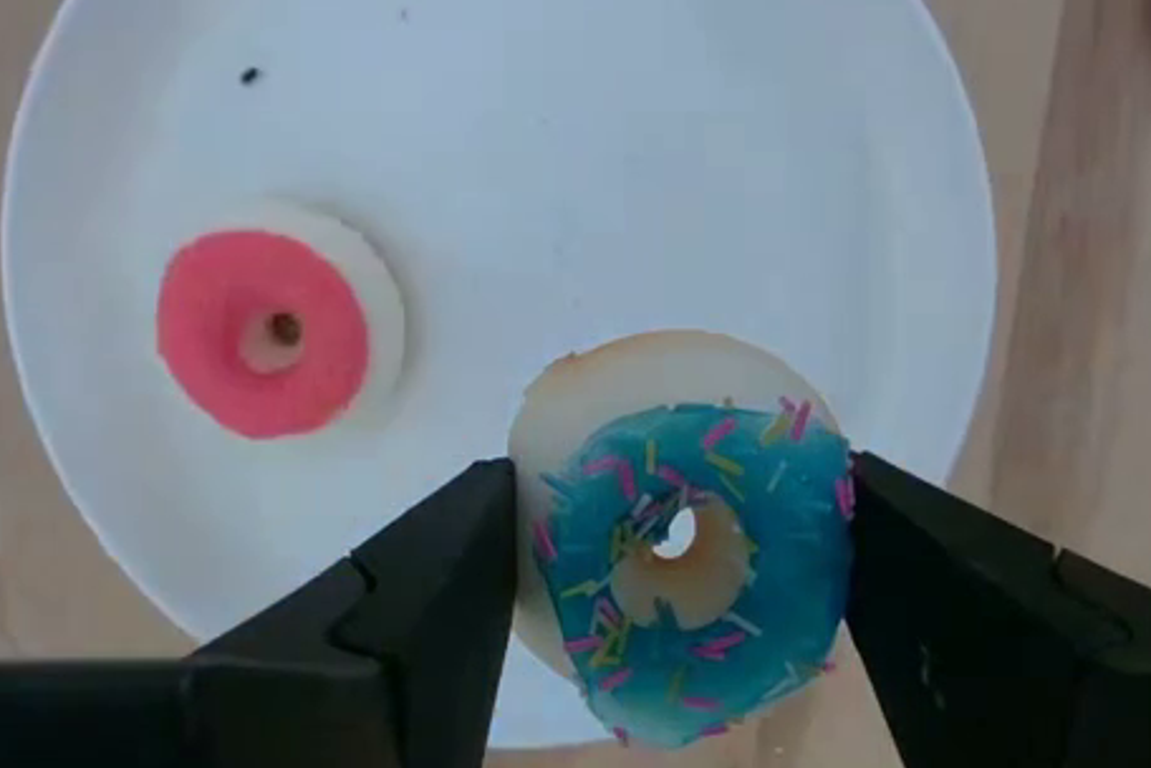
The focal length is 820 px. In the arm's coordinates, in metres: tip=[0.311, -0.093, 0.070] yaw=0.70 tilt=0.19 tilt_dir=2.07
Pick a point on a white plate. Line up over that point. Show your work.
White plate: at (609, 87)
Spot straight below the gripper: (664, 474)
Gap right in the image: about -0.003 m
Gap up in the image: about 0.060 m
Image right, in the arm's axes = (cos(yaw), sin(yaw)) = (cos(0.70), sin(0.70)) = (0.765, 0.644)
Image up, in the arm's axes = (-sin(yaw), cos(yaw)) = (-0.644, 0.765)
Move = gap right * image right + gap up * image up = -0.003 * (0.765, 0.644) + 0.060 * (-0.644, 0.765) = (-0.041, 0.044) m
Target = tip + move = (0.311, -0.093) + (-0.041, 0.044) = (0.270, -0.049) m
Length of the move = sqrt((-0.041)^2 + 0.044^2) = 0.060 m
Lined up before moving (within 0.02 m)? 0.060 >= 0.02, so no
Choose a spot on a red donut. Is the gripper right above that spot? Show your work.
Red donut: at (261, 312)
Spot straight below the gripper: (664, 474)
Gap right in the image: about -0.073 m
Gap up in the image: about 0.016 m
Image right, in the arm's axes = (cos(yaw), sin(yaw)) = (cos(0.70), sin(0.70)) = (0.765, 0.644)
Image up, in the arm's axes = (-sin(yaw), cos(yaw)) = (-0.644, 0.765)
Move = gap right * image right + gap up * image up = -0.073 * (0.765, 0.644) + 0.016 * (-0.644, 0.765) = (-0.066, -0.035) m
Target = tip + move = (0.311, -0.093) + (-0.066, -0.035) = (0.245, -0.128) m
Length of the move = sqrt((-0.066)^2 + (-0.035)^2) = 0.075 m
Lined up (within 0.02 m)? 0.075 >= 0.02, so no
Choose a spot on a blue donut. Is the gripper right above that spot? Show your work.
Blue donut: at (675, 680)
Spot straight below the gripper: (664, 474)
Gap right in the image: about 0.000 m
Gap up in the image: about -0.019 m
Image right, in the arm's axes = (cos(yaw), sin(yaw)) = (cos(0.70), sin(0.70)) = (0.765, 0.644)
Image up, in the arm's axes = (-sin(yaw), cos(yaw)) = (-0.644, 0.765)
Move = gap right * image right + gap up * image up = 0.000 * (0.765, 0.644) + (-0.019) * (-0.644, 0.765) = (0.012, -0.015) m
Target = tip + move = (0.311, -0.093) + (0.012, -0.015) = (0.323, -0.108) m
Length of the move = sqrt(0.012^2 + (-0.015)^2) = 0.019 m
Lined up (within 0.02 m)? 0.019 < 0.02, so yes
